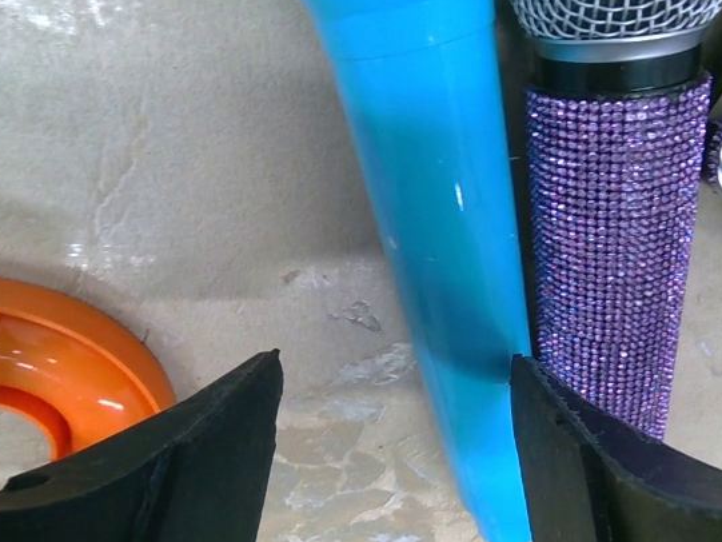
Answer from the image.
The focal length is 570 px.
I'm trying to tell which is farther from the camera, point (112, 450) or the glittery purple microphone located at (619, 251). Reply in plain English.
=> The glittery purple microphone located at (619, 251), by depth.
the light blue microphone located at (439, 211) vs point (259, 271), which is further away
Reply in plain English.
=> Point (259, 271), by depth.
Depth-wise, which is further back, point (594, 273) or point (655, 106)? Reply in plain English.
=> I think point (594, 273).
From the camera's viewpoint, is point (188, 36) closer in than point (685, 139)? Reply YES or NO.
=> NO.
